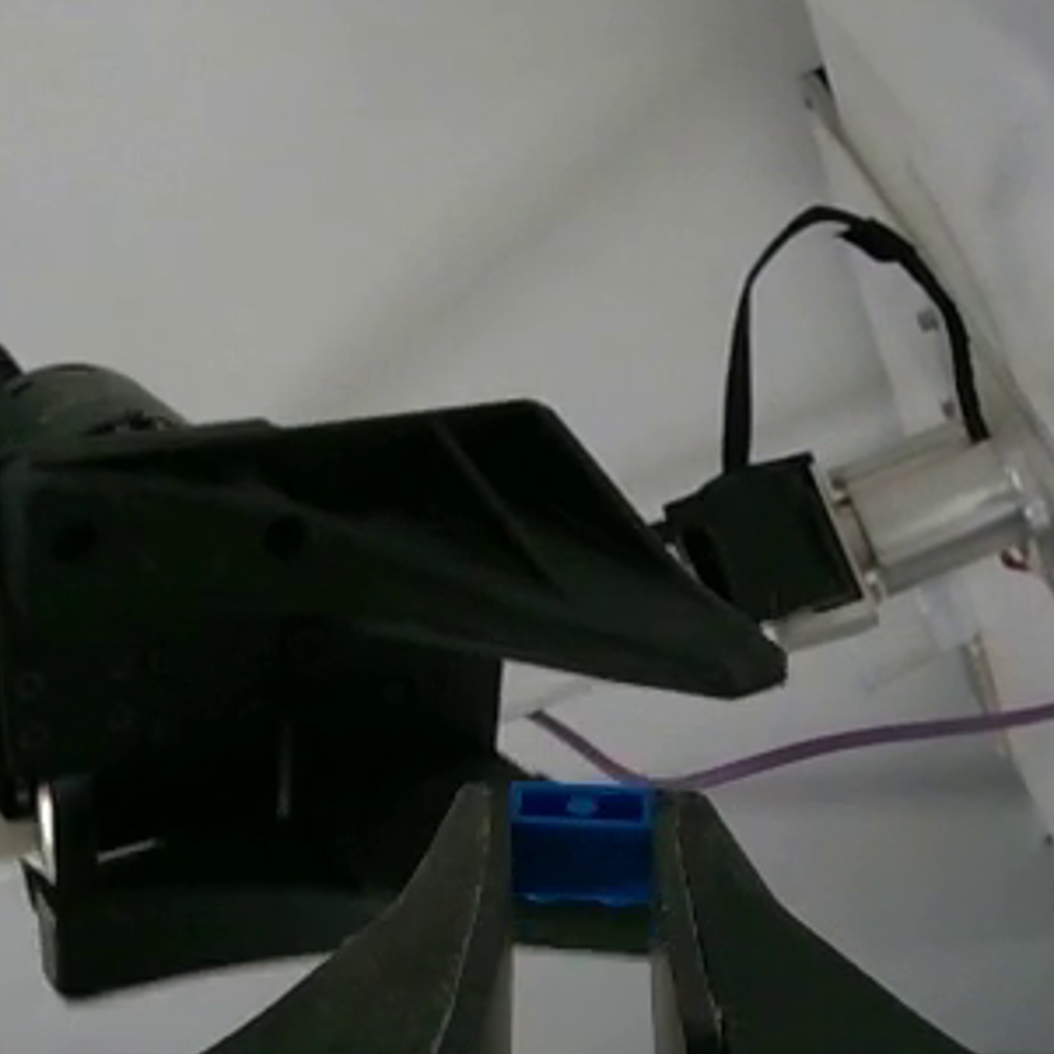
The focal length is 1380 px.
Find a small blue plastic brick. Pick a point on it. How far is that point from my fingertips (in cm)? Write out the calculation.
Where the fingertips would meet: pixel (591, 802), depth ≈ 14.9 cm
Small blue plastic brick: pixel (579, 831), depth ≈ 13.7 cm
Ahead = object depth − fingertip depth = 13.7 − 14.9 = -1.2 cm
Right of the fingertips ≈ -0.1 cm
Down from the fingertips ≈ 0.1 cm
Straight-line distance = √(ahead² + right² + down²) = √((-1.2)² + (-0.1)² + 0.1²) = 1.2 cm
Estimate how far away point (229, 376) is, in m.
0.90
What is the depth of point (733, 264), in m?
0.92
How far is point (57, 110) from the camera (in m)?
0.78
